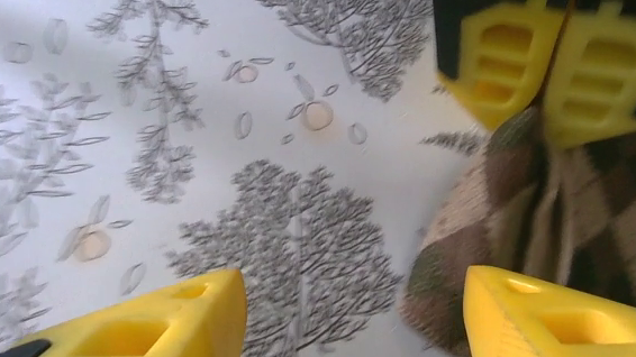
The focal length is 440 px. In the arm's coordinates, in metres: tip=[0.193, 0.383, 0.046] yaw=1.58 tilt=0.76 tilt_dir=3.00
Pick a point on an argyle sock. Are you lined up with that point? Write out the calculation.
Argyle sock: pixel (595, 213)
Spot straight below the gripper: (339, 283)
Gap right in the picture ~ 0.076 m
Gap up in the picture ~ 0.018 m
Picture right, in the arm's axes = (cos(yaw), sin(yaw)) = (cos(1.58), sin(1.58)) = (-0.009, 1.000)
Picture up, in the arm's axes = (-sin(yaw), cos(yaw)) = (-1.000, -0.009)
Move = gap right * picture right + gap up * picture up = 0.076 * (-0.009, 1.000) + 0.018 * (-1.000, -0.009) = (-0.019, 0.076) m
Target = tip + move = (0.193, 0.383) + (-0.019, 0.076) = (0.174, 0.459) m
Length of the move = sqrt((-0.019)**2 + 0.076**2) = 0.078 m
Lined up (within 0.02 m)? 0.078 >= 0.02, so no
